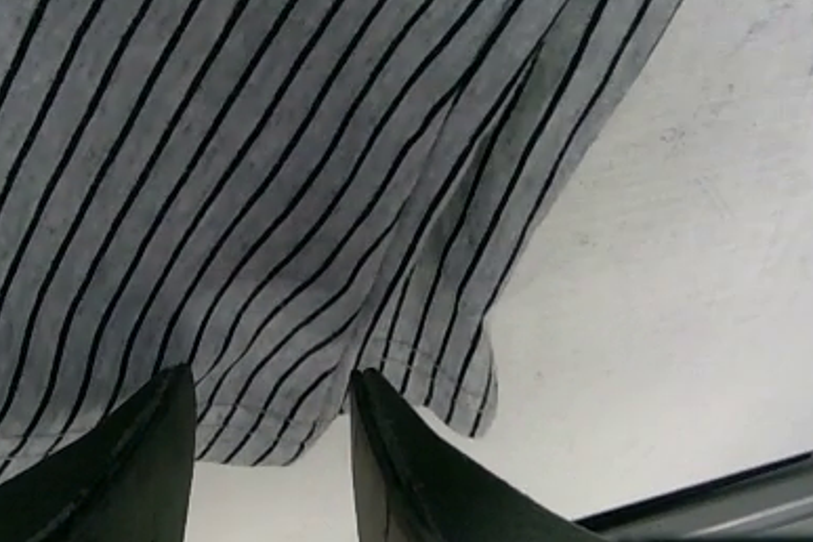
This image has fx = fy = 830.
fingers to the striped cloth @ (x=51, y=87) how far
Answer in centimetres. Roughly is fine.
6 centimeters.
